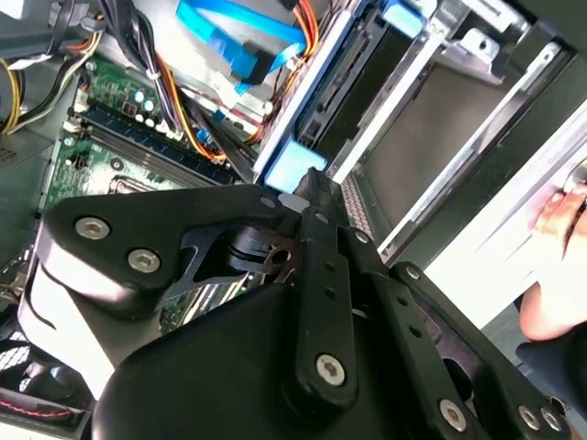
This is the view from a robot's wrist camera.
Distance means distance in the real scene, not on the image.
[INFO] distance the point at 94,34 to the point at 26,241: 23.7 cm
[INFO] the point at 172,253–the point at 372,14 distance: 13.6 cm
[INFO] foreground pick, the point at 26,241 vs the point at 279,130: the point at 279,130
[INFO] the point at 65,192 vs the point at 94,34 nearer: the point at 94,34
